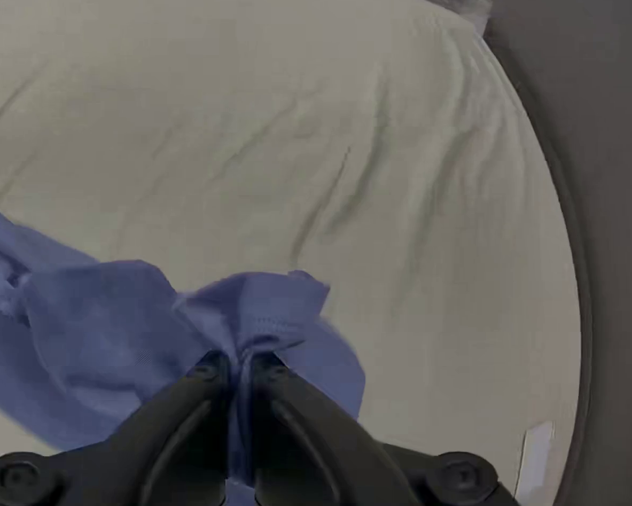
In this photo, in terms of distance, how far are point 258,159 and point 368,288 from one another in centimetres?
17.4

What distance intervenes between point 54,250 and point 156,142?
16.4 centimetres

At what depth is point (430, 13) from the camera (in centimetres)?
67.0

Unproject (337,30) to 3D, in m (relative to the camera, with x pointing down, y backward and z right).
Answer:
(-0.416, -0.481, 0.067)

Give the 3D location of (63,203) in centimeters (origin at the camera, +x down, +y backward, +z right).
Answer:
(-4.9, -23.6, -25.9)

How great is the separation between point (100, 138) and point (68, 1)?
675 mm

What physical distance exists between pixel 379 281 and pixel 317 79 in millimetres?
295

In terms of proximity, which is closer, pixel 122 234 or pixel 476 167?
pixel 122 234

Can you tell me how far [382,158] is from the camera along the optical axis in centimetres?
35.0

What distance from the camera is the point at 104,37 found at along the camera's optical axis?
36.1 cm

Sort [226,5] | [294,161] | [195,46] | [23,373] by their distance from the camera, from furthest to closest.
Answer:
[226,5], [195,46], [294,161], [23,373]

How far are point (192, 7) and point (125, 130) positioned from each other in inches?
15.29

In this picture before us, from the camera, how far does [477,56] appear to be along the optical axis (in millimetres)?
586

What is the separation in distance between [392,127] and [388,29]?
0.345 metres

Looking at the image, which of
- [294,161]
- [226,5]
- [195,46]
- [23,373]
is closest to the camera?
[23,373]

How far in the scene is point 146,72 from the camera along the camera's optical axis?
0.336 m

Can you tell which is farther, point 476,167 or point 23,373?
point 476,167

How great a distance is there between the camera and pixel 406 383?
258mm

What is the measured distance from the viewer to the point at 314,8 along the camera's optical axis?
20.31 inches

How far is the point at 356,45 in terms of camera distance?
464 mm

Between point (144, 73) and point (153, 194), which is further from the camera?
point (144, 73)

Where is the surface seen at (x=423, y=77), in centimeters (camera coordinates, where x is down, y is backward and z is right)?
(-29.4, -46.2, 20.5)

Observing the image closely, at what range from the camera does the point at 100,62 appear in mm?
331
